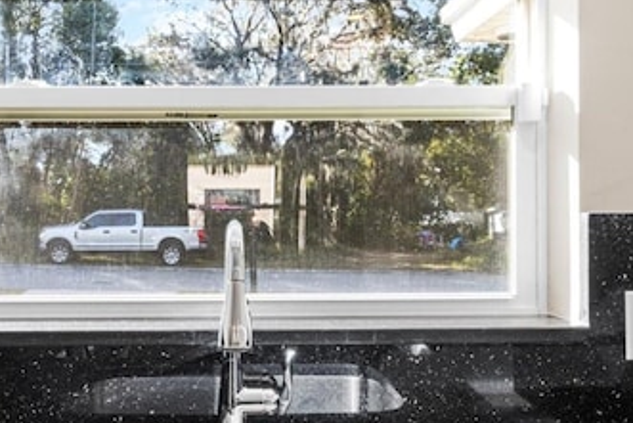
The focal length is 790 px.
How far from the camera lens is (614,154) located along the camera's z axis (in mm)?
1458

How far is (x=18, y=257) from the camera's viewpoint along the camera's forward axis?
4.94ft

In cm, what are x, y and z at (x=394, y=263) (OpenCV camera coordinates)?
(15, 10, 158)

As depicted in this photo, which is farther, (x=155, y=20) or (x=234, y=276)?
(x=155, y=20)

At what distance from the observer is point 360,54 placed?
5.22 ft

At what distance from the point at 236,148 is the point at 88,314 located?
436mm

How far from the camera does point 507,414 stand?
4.70 feet

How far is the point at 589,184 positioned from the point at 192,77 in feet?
2.54

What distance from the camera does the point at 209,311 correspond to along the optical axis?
1520 millimetres

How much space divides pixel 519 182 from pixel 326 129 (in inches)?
15.5

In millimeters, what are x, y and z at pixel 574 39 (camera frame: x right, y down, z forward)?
(462, -310, 1471)

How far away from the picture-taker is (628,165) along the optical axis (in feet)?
4.79

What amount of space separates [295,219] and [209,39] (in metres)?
0.40

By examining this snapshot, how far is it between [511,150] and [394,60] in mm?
292

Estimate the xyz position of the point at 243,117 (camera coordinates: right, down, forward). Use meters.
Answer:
(-0.14, -0.18, 1.54)

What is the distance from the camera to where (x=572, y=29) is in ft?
4.85

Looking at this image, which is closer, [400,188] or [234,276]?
[234,276]

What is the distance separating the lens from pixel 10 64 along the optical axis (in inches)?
59.8

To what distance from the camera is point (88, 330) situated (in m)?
1.38

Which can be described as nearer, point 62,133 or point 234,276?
point 234,276

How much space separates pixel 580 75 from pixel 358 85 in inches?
15.9
